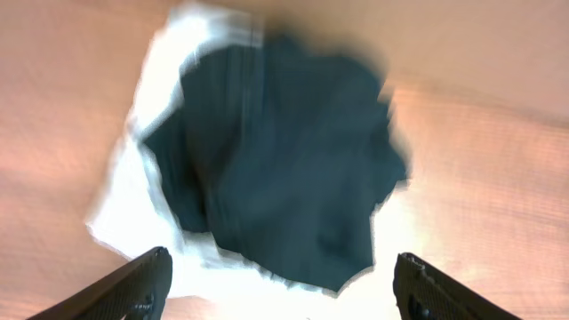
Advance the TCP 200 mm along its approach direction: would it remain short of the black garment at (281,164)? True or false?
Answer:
false
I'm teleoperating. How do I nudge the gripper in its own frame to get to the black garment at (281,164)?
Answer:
left 3 mm, down 35 mm and forward 140 mm
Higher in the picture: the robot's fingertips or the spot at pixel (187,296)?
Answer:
the robot's fingertips
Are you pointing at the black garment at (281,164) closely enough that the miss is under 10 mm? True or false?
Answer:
false
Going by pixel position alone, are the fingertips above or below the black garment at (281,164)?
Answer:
below
